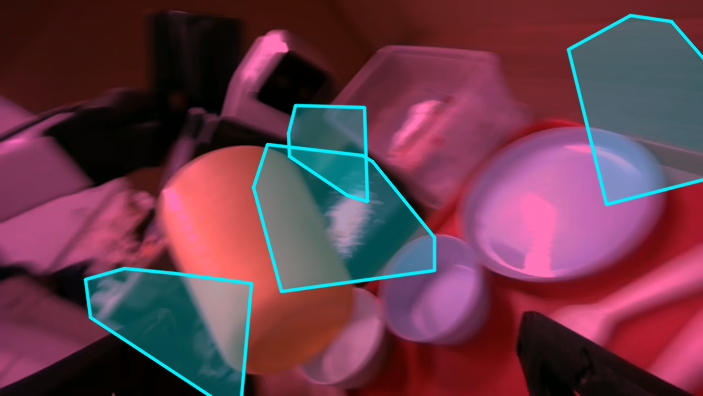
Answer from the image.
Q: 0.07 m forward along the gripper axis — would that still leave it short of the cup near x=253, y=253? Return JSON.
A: {"answer": false}
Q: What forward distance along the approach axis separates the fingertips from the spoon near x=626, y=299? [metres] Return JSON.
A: {"answer_m": 0.146}
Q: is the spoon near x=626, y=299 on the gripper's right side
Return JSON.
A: {"answer": true}
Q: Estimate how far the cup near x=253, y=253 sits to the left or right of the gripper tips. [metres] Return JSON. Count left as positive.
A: {"left_m": 0.036}
